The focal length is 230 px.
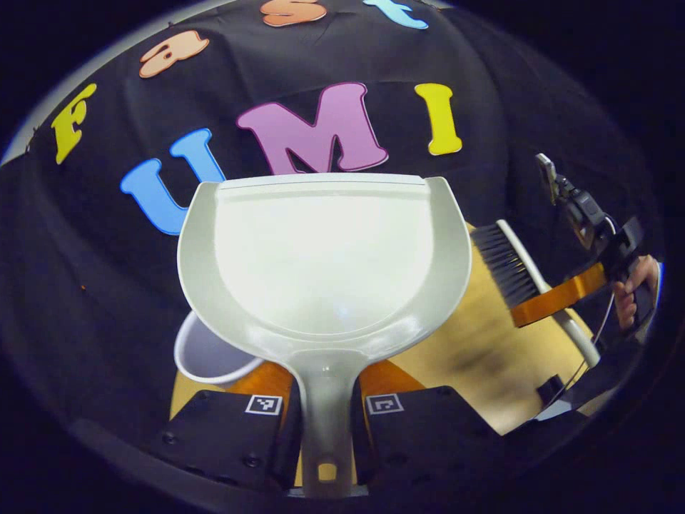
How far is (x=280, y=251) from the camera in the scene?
0.142 metres

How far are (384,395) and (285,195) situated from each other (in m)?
0.140

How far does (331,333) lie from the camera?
0.427 ft

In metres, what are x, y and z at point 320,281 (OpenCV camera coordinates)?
(-0.013, 0.017, 0.140)

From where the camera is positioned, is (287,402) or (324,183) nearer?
(287,402)

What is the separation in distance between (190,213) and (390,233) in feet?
0.437

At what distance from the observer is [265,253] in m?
0.140

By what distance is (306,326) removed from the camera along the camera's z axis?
13.1 cm

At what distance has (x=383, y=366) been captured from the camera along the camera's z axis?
0.106 meters

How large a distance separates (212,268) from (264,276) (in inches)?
1.41

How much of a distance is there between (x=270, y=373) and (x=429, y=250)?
127mm

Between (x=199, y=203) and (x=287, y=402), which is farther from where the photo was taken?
(x=199, y=203)

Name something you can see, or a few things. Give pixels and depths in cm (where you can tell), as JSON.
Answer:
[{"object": "small broom", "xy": [518, 268]}, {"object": "wooden desktop", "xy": [486, 357]}, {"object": "dustpan", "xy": [325, 257], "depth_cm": 14.3}]

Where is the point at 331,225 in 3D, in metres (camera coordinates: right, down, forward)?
(-0.007, -0.023, 0.146)

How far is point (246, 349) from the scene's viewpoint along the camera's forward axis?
0.102 metres

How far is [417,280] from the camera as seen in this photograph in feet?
0.465

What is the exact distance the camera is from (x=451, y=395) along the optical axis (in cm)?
6.6
